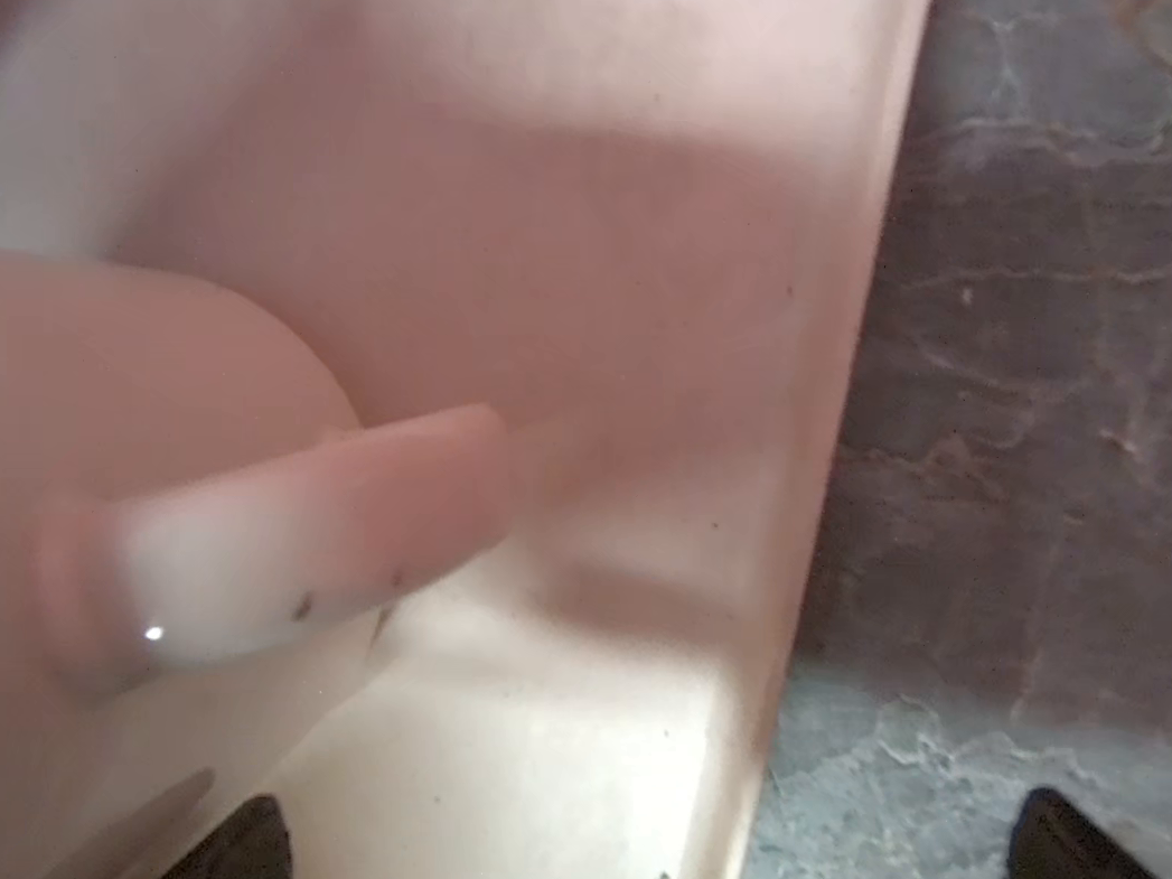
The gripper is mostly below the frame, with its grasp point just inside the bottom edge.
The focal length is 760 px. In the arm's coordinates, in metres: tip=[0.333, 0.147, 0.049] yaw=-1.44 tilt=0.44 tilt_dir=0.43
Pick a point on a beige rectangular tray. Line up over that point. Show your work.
Beige rectangular tray: at (439, 48)
Going straight down, the gripper lands at: (671, 724)
Error right in the picture ≈ -0.039 m
Error up in the picture ≈ 0.107 m
Picture right, in the arm's axes = (cos(yaw), sin(yaw)) = (cos(-1.44), sin(-1.44)) = (0.130, -0.991)
Picture up, in the arm's axes = (-sin(yaw), cos(yaw)) = (0.991, 0.130)
Move = error right * picture right + error up * picture up = -0.039 * (0.130, -0.991) + 0.107 * (0.991, 0.130) = (0.101, 0.053) m
New position = tip + move = (0.333, 0.147) + (0.101, 0.053) = (0.434, 0.200) m
Length of the move = sqrt(0.101^2 + 0.053^2) = 0.114 m
Lined up to begin with (within 0.02 m)? 0.114 >= 0.02, so no
